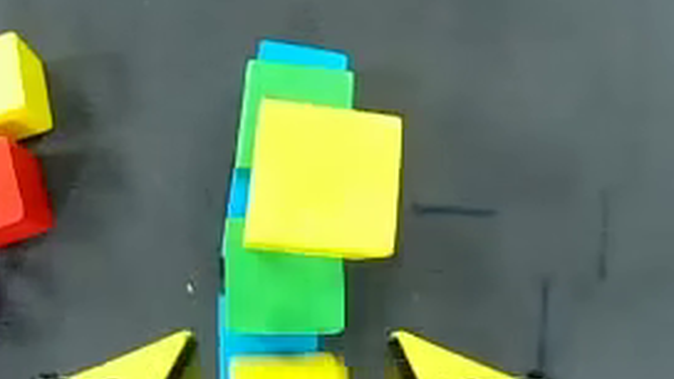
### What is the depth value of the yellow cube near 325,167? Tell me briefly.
Looks like 10.5 centimetres.

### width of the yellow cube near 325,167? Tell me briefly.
2.9 centimetres

